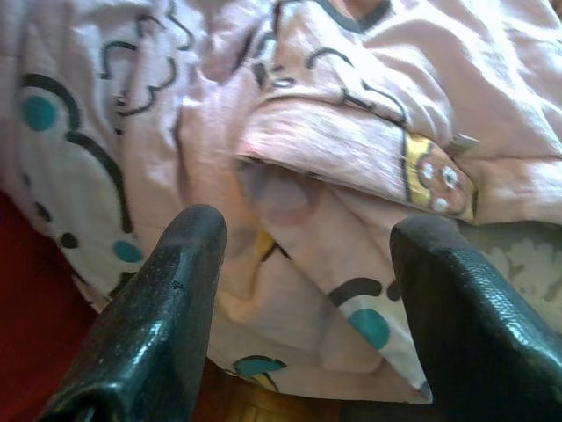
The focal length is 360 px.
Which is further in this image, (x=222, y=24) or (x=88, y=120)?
(x=222, y=24)

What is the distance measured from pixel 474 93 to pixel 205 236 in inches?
8.96

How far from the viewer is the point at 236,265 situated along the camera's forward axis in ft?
0.81

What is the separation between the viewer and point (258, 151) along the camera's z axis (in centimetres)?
18.7

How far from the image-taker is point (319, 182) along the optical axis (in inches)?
8.33

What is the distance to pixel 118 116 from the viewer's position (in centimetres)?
27.9

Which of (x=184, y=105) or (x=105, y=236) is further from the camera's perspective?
(x=105, y=236)

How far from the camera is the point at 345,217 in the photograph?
216mm

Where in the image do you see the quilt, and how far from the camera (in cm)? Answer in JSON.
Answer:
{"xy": [351, 149], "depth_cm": 20.0}

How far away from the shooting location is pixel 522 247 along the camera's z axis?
238mm

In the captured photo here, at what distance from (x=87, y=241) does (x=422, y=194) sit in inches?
11.34

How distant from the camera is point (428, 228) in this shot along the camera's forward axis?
0.291 feet

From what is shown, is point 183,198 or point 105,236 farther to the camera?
point 105,236

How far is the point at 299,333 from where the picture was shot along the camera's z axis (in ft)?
0.88

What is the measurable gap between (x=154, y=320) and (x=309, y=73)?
0.599ft

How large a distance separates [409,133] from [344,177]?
5.7 cm

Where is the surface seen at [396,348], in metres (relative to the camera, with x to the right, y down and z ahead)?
(0.071, 0.087, 0.226)

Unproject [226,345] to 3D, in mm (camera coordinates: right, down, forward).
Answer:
(-53, 124, 329)
